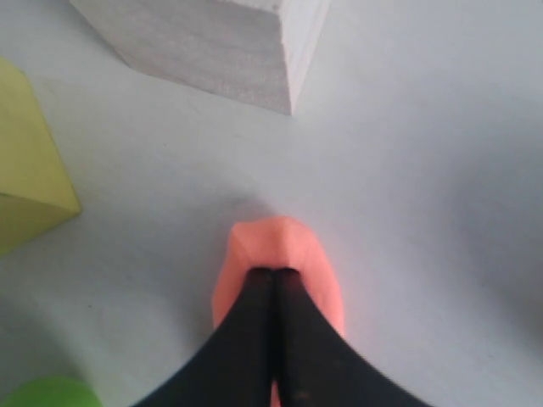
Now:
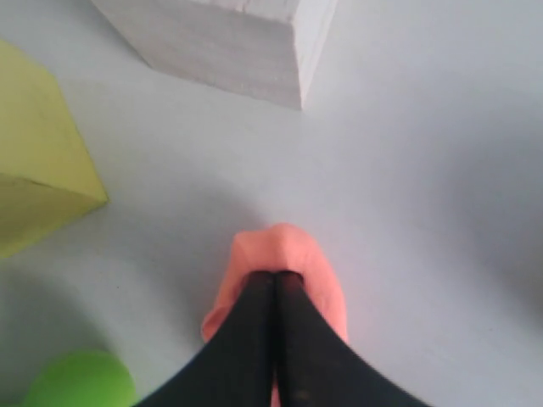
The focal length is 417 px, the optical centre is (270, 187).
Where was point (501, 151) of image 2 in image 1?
[536, 117]
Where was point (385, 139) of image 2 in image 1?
[390, 101]
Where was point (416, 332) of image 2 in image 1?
[426, 346]
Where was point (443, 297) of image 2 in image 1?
[461, 300]
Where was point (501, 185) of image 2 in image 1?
[534, 159]
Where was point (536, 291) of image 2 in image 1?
out of view
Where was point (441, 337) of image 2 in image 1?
[458, 351]
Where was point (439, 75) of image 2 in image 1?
[459, 22]
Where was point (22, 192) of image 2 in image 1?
out of view
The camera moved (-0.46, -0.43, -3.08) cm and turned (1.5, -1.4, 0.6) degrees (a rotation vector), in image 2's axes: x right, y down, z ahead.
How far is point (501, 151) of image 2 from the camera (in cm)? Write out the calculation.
In image 1: (536, 117)
Lens distortion: small
With the camera's turn undone = (536, 117) rotated by (-1.5, 1.4, -0.6) degrees = (549, 124)
Shift in x = 549 - 501 = 48 px
Pixels from centre = 549 - 270 = 279 px
Depth = (focal length * move right - pixels from centre * move ahead) / shift = (417 * (-0.46) - 279 * (-3.08)) / 48 = (-191.82 - (-859.32)) / 48 = 667.5 / 48 = 13.9 cm
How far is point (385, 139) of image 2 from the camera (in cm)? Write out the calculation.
In image 1: (390, 101)
Lens distortion: small
With the camera's turn undone = (390, 101) rotated by (-1.5, 1.4, -0.6) degrees = (400, 110)
Shift in y = 110 - 139 = -29 px
Pixels from centre = 110 - 187 = -77 px
Depth = (focal length * move down - pixels from centre * move ahead) / shift = (417 * (-0.43) - (-77) * (-3.08)) / (-29) = (-179.31 - 237.16) / (-29) = -416.47 / (-29) = 14.4 cm
